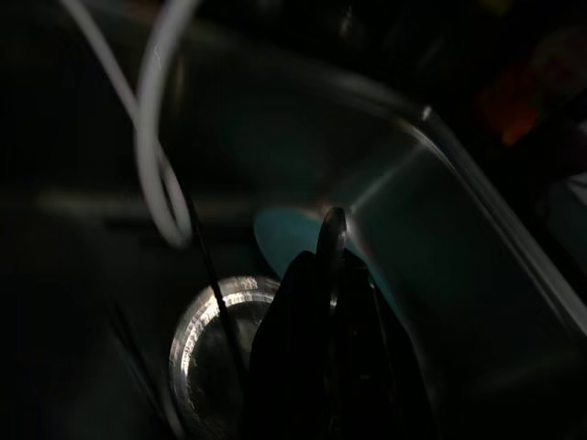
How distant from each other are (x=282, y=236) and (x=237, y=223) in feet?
0.186

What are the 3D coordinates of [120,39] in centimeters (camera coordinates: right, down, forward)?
(-12.1, -12.2, 25.6)

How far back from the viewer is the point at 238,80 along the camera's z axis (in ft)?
1.054

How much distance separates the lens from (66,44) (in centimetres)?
23.7

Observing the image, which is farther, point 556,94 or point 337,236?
point 556,94

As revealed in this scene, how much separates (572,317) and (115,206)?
1.545 feet

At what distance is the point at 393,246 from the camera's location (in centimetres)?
50.5

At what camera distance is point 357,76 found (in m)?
0.389

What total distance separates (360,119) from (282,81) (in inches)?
4.61

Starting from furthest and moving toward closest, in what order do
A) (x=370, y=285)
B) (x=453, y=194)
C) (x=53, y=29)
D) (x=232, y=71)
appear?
(x=453, y=194) > (x=232, y=71) > (x=53, y=29) > (x=370, y=285)

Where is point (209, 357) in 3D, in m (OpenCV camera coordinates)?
(-0.071, 0.116, 0.304)

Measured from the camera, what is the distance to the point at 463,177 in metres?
0.444

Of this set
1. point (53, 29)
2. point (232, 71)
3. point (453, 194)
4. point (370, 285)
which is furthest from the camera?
point (453, 194)

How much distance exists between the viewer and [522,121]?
486 mm

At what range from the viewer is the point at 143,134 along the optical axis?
19.2 cm

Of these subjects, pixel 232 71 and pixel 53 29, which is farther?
pixel 232 71

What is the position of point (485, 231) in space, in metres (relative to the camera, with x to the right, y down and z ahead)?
(0.218, 0.018, 0.427)

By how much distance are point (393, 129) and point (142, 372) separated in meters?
0.369

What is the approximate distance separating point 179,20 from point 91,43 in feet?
0.294

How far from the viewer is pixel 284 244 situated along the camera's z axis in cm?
43.3

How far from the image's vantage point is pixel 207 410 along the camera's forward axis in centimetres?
27.9

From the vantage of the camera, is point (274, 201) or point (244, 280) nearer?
point (244, 280)

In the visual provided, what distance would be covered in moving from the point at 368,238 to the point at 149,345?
1.053 ft
